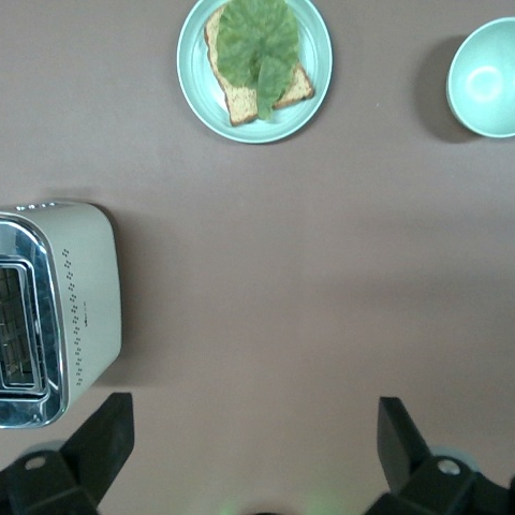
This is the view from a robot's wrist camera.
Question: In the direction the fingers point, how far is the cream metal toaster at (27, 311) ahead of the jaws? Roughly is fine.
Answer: approximately 28 cm

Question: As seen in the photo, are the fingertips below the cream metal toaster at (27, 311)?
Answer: yes

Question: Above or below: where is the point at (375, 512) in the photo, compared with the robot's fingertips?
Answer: below

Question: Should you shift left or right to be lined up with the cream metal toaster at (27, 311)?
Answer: left

